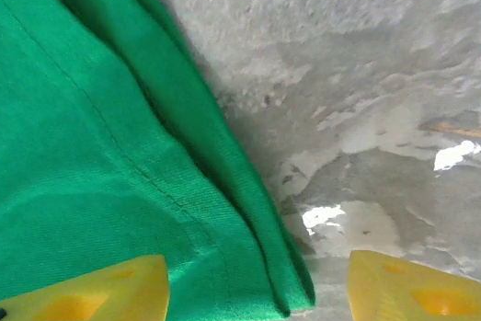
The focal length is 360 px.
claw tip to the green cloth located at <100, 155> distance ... 5.2 cm
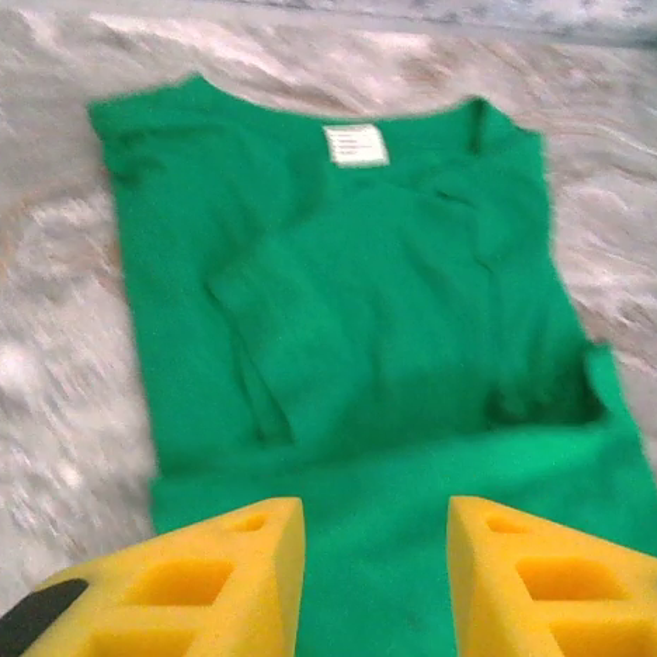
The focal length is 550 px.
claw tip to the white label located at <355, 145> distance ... 24.4 cm
